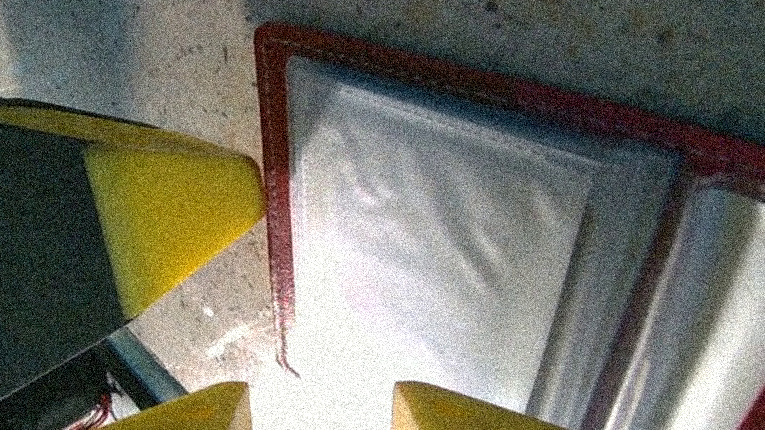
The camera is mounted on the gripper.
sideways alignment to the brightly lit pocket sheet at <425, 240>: 0.7 inches right.
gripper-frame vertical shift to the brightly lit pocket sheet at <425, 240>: 1.0 inches up.
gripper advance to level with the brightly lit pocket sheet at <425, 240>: 0.5 inches.
